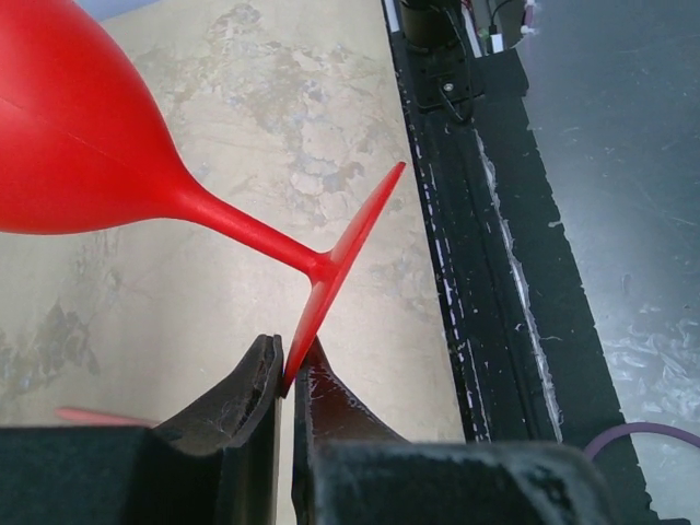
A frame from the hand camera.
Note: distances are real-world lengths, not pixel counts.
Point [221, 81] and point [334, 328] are 37.5 centimeters apart.
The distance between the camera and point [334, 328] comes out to 44.5 centimeters.
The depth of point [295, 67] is 58.7 centimeters.
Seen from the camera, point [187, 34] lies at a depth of 66.3 centimeters.
